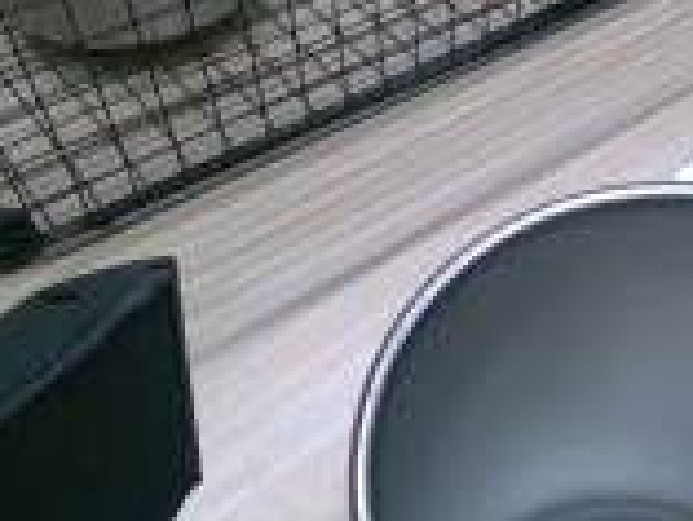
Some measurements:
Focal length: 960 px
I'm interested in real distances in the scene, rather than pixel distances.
Say how far pixel (90, 169) is from pixel (558, 408).
175 millimeters
Give the 3D distance separating pixel (368, 298) and pixel (333, 77).
88 millimeters
At what distance from the camera does pixel (333, 77) appear?
309 millimeters
If you stretched a string from pixel (134, 187) straight to pixel (297, 28), how long would it be?
87 millimeters
What distance separates pixel (90, 169) from the camera?
293 millimeters
What's the range from the camera to pixel (430, 205)?
272 millimeters
Which one's nearer, pixel (297, 28) or pixel (134, 187)?
pixel (134, 187)
Find the depth of pixel (558, 408).
163 millimeters
